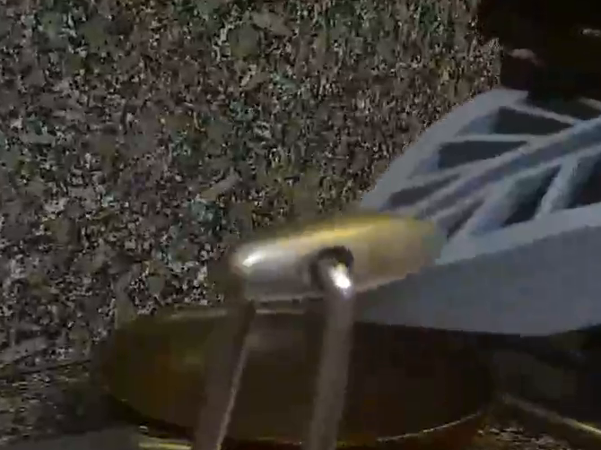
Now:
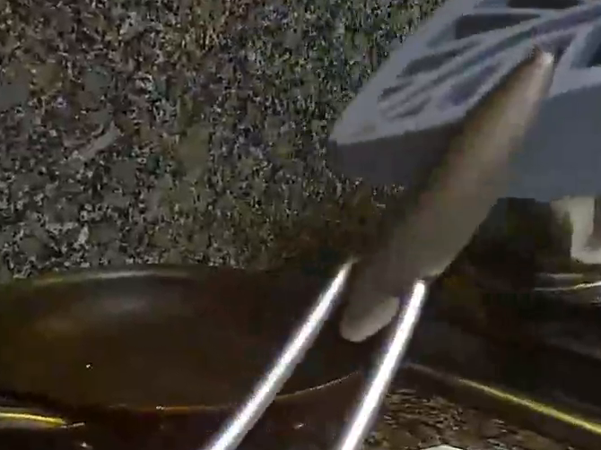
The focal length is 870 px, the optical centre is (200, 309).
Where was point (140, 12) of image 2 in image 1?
[260, 65]
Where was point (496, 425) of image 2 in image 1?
out of view
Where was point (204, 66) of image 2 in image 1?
[317, 114]
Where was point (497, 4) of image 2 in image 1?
moved
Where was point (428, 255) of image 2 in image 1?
moved
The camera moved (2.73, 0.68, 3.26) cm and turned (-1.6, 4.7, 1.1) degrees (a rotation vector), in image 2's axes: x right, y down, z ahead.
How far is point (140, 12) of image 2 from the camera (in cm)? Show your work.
Match in image 1: (260, 65)
Lens distortion: small
With the camera's turn undone = (260, 65) rotated by (1.6, -4.7, -1.1) degrees = (184, 39)
Parallax in x = 184 − 140 = 44 px
Pixels from centre = 184 − 200 = -16 px
Depth = (focal length × move right − pixels from centre × move ahead) / parallax = (870 × 2.73 − (-16) × 3.26) / 44 = (2375.1 − (-52.16)) / 44 = 2427.26 / 44 = 55.2 cm
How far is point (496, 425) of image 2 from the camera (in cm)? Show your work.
Match in image 1: out of view, so can't triangulate
Depth ≈ 41.0 cm
